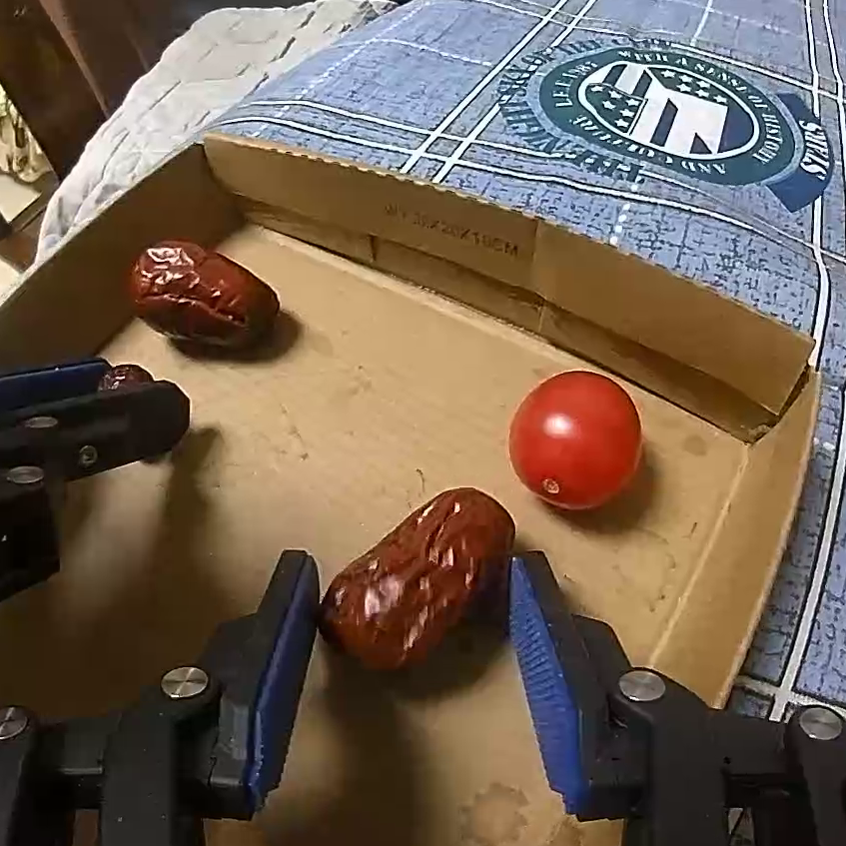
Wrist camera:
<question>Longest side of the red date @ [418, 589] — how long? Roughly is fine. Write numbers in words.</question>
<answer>Four centimetres.</answer>
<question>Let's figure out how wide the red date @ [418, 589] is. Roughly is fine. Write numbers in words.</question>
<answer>Two centimetres.</answer>
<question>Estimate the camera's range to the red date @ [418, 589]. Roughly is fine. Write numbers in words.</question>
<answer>Eleven centimetres.</answer>
